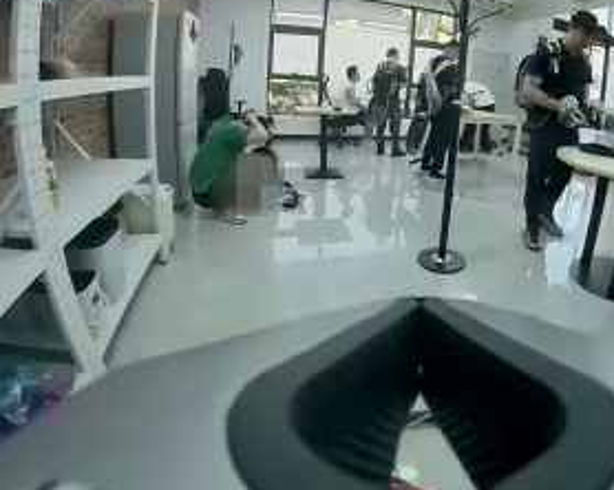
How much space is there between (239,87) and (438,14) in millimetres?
3286

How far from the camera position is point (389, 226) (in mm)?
2386

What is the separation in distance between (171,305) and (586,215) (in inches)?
122.93

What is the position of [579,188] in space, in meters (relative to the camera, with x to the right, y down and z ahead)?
(3.017, -0.487, 2.902)

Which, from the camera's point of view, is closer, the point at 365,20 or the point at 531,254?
the point at 531,254

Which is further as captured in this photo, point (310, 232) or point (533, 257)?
point (310, 232)

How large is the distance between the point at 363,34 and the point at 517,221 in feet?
12.081

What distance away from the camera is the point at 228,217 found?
100.67 inches

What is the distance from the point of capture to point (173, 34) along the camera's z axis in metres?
2.113

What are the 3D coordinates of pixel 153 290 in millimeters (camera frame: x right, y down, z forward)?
(-765, 241, 1768)

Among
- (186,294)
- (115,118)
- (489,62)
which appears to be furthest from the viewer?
(489,62)

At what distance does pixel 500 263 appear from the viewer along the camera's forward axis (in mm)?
1798

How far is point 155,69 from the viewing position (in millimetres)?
2195

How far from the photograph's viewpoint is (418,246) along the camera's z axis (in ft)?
6.895

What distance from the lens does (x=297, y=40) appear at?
4.357 metres

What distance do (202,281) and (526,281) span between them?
1.729 meters

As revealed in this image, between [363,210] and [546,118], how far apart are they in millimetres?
1555

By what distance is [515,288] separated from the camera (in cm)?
157.7

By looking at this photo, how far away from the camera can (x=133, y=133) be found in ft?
7.938

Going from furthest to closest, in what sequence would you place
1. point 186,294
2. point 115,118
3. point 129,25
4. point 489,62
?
1. point 489,62
2. point 115,118
3. point 129,25
4. point 186,294

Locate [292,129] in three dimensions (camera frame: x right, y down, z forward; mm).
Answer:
(-294, -1840, 5333)

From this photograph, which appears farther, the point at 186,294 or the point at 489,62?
the point at 489,62

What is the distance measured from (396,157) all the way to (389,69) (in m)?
1.246
